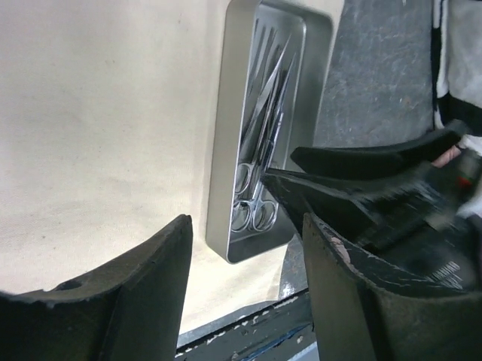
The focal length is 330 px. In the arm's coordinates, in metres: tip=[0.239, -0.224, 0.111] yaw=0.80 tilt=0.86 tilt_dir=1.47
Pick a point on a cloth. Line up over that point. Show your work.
Cloth: at (73, 83)
Where the gripper would land: (147, 167)
Error right in the image: about -0.036 m
Error up in the image: about 0.057 m
Image right, in the arm's axes = (cos(yaw), sin(yaw)) = (cos(0.80), sin(0.80)) = (0.697, 0.717)
Image up, in the arm's axes = (-sin(yaw), cos(yaw)) = (-0.717, 0.697)
Move = error right * image right + error up * image up = -0.036 * (0.697, 0.717) + 0.057 * (-0.717, 0.697) = (-0.066, 0.014) m
Goal = tip + move = (0.239, -0.224) + (-0.066, 0.014) = (0.173, -0.210) m
Distance to move = sqrt((-0.066)^2 + 0.014^2) = 0.067 m
Lined up before the move (within 0.02 m)? 0.067 >= 0.02, so no
